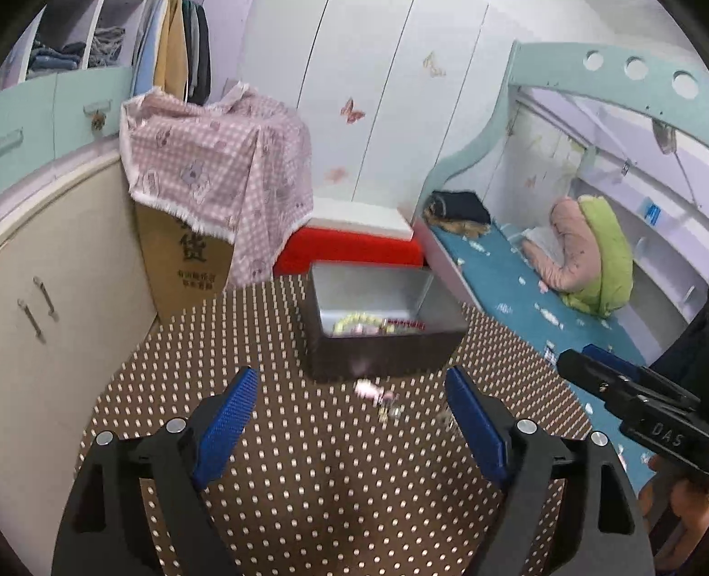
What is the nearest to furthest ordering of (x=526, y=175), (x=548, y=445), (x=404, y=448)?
(x=548, y=445), (x=404, y=448), (x=526, y=175)

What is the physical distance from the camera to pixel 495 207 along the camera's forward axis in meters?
1.636

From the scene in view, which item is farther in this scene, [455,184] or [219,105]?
[455,184]

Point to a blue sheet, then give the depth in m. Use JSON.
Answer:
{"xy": [525, 304], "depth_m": 1.019}

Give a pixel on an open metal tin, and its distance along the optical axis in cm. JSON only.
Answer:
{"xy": [416, 300], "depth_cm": 34.1}

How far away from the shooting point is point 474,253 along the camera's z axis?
1265 millimetres

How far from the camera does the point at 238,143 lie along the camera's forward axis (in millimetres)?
605

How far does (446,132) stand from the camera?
4.355 feet

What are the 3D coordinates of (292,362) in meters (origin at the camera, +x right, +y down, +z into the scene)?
(-0.059, 0.071, 0.259)

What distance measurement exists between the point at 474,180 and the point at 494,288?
0.820m

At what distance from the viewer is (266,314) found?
0.990 feet

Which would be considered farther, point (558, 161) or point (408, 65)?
point (558, 161)

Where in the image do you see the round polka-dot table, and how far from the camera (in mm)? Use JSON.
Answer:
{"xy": [307, 454], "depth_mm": 190}

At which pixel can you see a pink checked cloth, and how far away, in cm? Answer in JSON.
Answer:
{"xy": [216, 168], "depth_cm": 62.3}

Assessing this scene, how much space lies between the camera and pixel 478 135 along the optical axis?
1335 mm

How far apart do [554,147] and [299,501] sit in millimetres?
2139

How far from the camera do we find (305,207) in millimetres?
1235

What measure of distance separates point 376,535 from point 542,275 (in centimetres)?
151.2

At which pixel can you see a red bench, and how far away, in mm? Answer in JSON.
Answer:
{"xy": [348, 250], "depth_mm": 1326}

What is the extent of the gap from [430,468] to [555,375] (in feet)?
0.838

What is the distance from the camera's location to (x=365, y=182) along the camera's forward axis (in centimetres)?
149.3

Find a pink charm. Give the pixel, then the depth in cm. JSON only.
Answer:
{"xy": [369, 389], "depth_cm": 24.5}

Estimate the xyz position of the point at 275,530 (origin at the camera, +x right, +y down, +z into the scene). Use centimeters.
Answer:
(-5.5, 16.7, 13.4)
